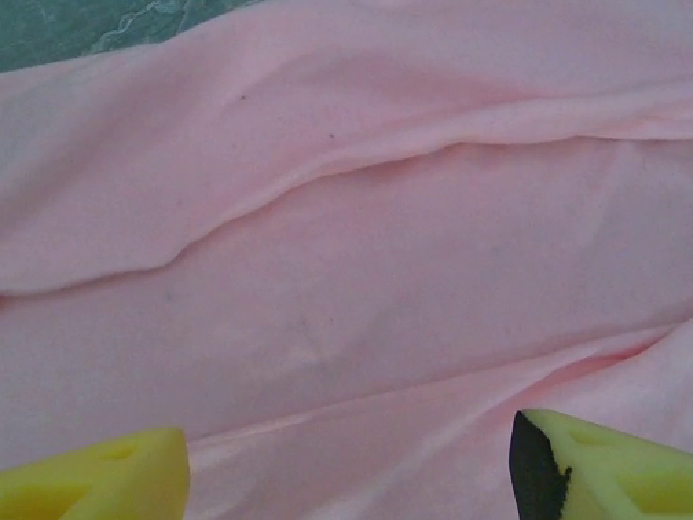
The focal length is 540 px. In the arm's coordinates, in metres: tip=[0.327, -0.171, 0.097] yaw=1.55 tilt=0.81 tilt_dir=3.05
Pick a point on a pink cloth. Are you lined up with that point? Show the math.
Pink cloth: at (330, 230)
Going straight down, the gripper lands at: (332, 439)
Error right in the picture ≈ 0.000 m
Error up in the picture ≈ 0.071 m
Picture right, in the arm's axes = (cos(yaw), sin(yaw)) = (cos(1.55), sin(1.55)) = (0.021, 1.000)
Picture up, in the arm's axes = (-sin(yaw), cos(yaw)) = (-1.000, 0.021)
Move = error right * picture right + error up * picture up = 0.000 * (0.021, 1.000) + 0.071 * (-1.000, 0.021) = (-0.071, 0.001) m
Target = tip + move = (0.327, -0.171) + (-0.071, 0.001) = (0.256, -0.170) m
Length of the move = sqrt((-0.071)^2 + 0.001^2) = 0.071 m
Lined up (within 0.02 m)? 0.071 >= 0.02, so no
